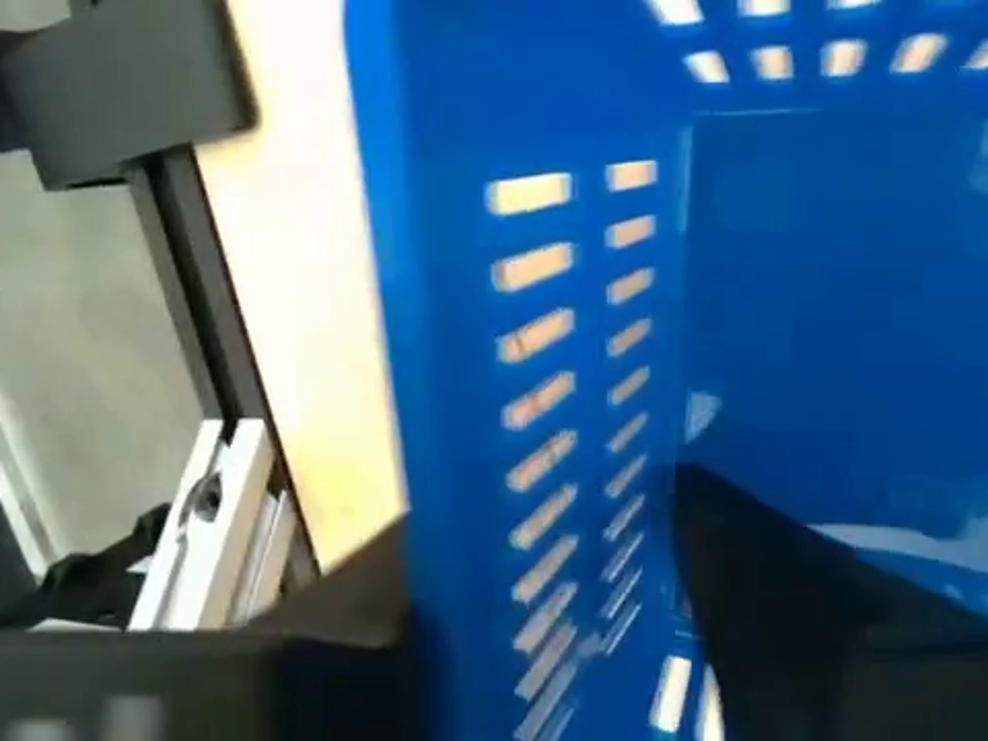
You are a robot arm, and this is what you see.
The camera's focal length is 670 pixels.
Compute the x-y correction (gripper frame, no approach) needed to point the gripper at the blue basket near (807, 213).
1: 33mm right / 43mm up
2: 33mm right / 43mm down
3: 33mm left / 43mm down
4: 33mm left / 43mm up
1
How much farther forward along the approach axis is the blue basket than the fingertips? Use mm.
8mm
